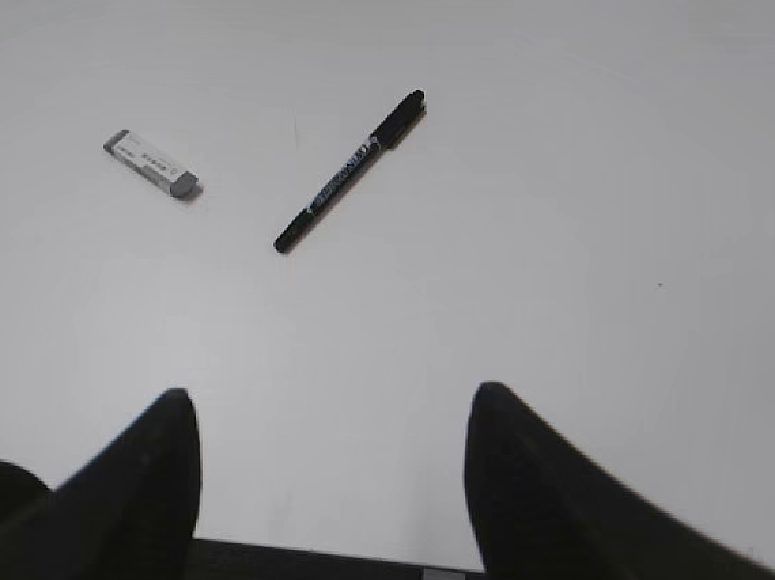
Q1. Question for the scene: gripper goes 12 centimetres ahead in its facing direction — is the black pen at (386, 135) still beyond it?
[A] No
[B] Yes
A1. B

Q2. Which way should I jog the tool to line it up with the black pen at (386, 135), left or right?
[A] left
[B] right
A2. B

